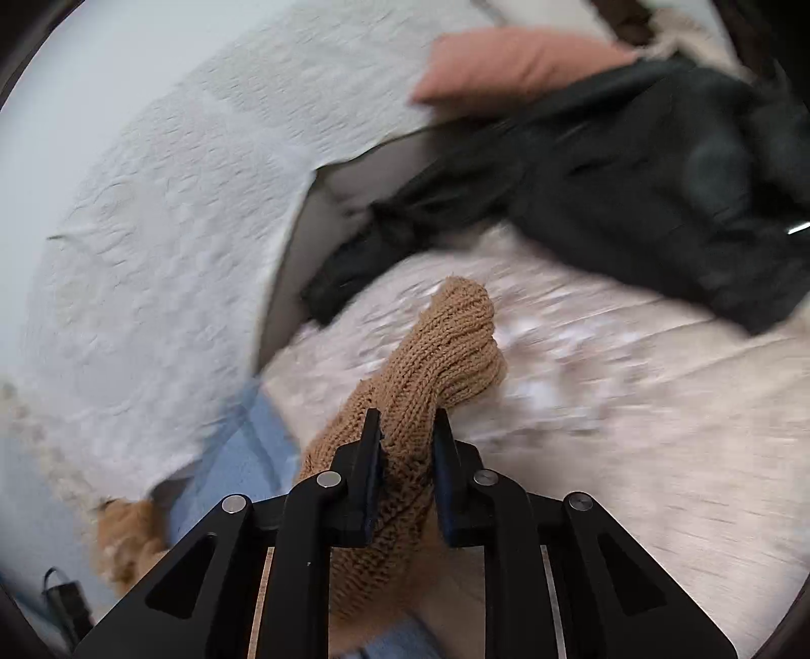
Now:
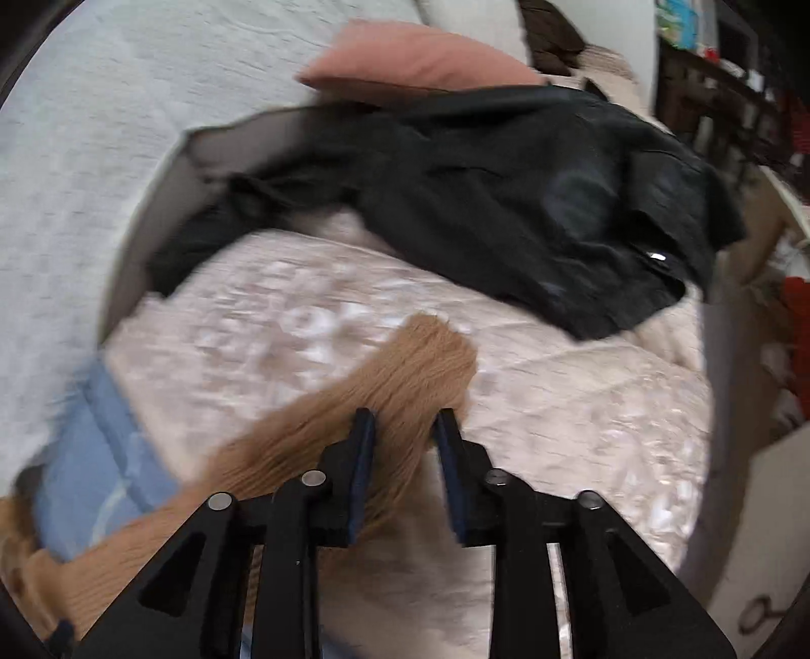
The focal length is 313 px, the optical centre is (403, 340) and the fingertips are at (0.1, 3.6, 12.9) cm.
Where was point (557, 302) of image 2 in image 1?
[727, 292]
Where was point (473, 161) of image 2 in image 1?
[607, 154]
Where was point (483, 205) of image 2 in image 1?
[630, 198]
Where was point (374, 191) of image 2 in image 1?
[521, 200]
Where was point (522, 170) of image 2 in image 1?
[655, 155]
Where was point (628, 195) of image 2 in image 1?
[759, 164]
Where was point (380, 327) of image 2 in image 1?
[555, 340]
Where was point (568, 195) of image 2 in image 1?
[706, 173]
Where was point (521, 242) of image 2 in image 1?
[677, 231]
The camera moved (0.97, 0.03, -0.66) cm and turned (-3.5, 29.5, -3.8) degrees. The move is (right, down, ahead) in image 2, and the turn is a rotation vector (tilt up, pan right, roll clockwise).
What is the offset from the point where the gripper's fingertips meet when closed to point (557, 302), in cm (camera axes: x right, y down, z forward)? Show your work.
Same point in image 1: (727, 292)
Lens distortion: too large to triangulate
Estimated depth ≈ 18.3 cm
Right of the camera ≈ 9.9 cm
Down from the camera ≈ -2.5 cm
Offset = (right, down, depth) − fingertips = (9.9, -2.5, 18.3) − (0.1, 3.6, 12.9) = (9.8, -6.1, 5.4) cm
Between the fingers? no
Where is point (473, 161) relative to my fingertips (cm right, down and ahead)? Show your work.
Same point in image 1: (607, 154)
Lens distortion: too large to triangulate
Estimated depth ≈ 27.0 cm
Right of the camera ≈ 7.0 cm
Down from the camera ≈ -17.8 cm
Offset = (right, down, depth) − fingertips = (7.0, -17.8, 27.0) − (0.1, 3.6, 12.9) = (6.9, -21.4, 14.1) cm
Between the fingers? no
